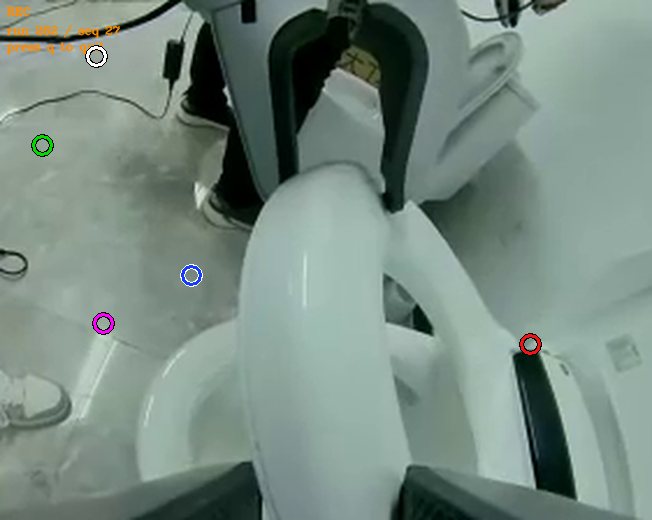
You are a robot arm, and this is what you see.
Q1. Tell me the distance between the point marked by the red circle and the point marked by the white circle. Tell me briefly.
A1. Estimated: 1789 mm.

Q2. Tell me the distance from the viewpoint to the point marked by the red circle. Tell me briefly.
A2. 472 mm or so.

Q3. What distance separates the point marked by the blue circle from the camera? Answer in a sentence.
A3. The camera is 882 mm from the point marked by the blue circle.

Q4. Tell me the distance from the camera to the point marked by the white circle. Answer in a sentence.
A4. The camera is 1252 mm from the point marked by the white circle.

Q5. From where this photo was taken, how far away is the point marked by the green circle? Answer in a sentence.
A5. It's 885 mm away.

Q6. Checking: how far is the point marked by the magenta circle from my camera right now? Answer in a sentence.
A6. It's roughly 694 mm from the lens.

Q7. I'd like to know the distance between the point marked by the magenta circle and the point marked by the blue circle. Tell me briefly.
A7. roughly 254 mm

